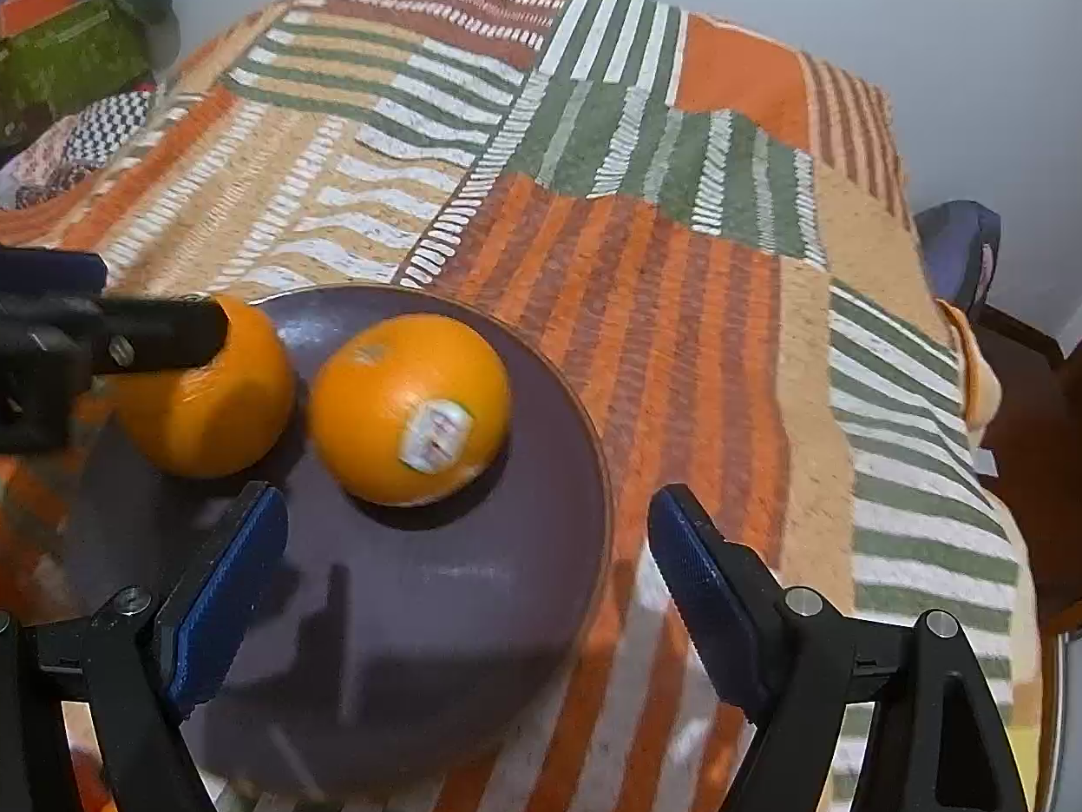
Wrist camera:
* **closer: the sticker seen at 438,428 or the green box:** The sticker
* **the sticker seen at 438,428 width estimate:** 1.7 cm
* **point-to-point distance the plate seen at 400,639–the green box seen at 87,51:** 152.4 cm
